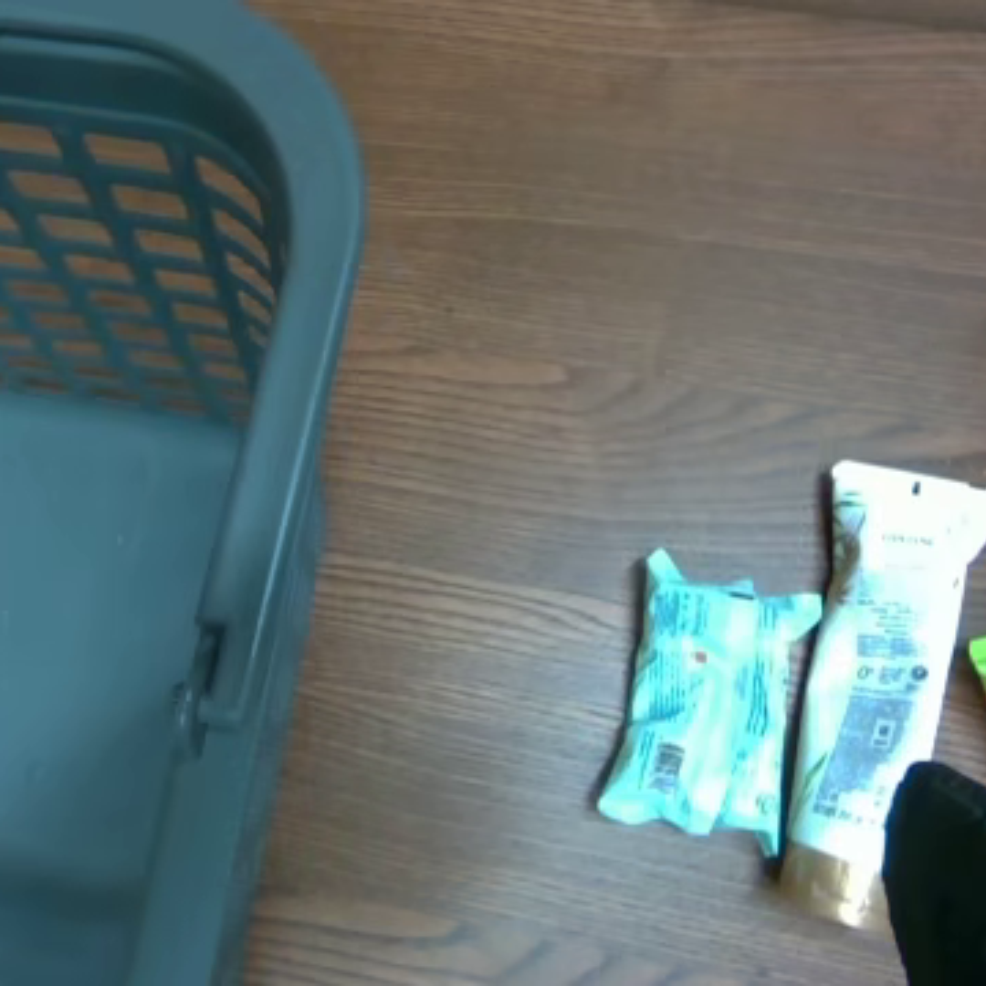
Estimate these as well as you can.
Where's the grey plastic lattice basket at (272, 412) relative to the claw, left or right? Hmm, left.
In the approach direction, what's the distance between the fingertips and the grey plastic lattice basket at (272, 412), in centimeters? About 10.5 cm.
